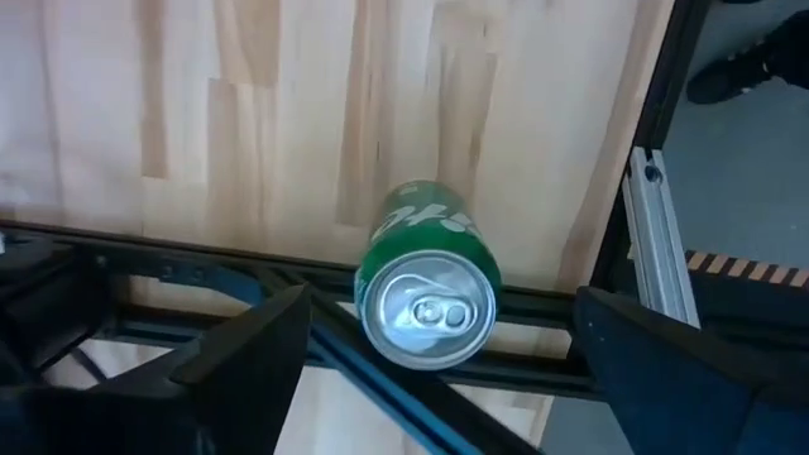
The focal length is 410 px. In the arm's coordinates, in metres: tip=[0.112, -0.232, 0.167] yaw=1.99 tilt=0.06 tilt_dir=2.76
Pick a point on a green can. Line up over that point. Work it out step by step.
Green can: pixel (429, 293)
Going straight down, the gripper lands at: (426, 234)
Gap right in the picture ≈ 0.000 m
Gap up in the picture ≈ -0.021 m
Picture right, in the arm's axes = (cos(yaw), sin(yaw)) = (cos(1.99), sin(1.99)) = (-0.407, 0.913)
Picture up, in the arm's axes = (-sin(yaw), cos(yaw)) = (-0.913, -0.407)
Move = gap right * picture right + gap up * picture up = 0.000 * (-0.407, 0.913) + (-0.021) * (-0.913, -0.407) = (0.019, 0.009) m
Goal = tip + move = (0.112, -0.232) + (0.019, 0.009) = (0.131, -0.223) m
Length of the move = sqrt(0.019^2 + 0.009^2) = 0.021 m
Lined up before the move (within 0.02 m)? 0.021 >= 0.02, so no
